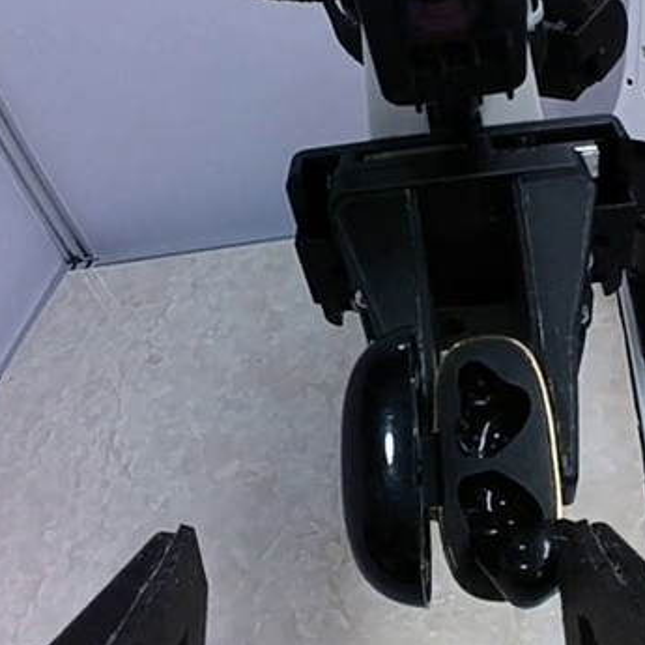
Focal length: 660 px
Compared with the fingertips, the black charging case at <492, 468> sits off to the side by 0.9 inches right.
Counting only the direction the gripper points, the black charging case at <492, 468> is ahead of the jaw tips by 1.0 inches.
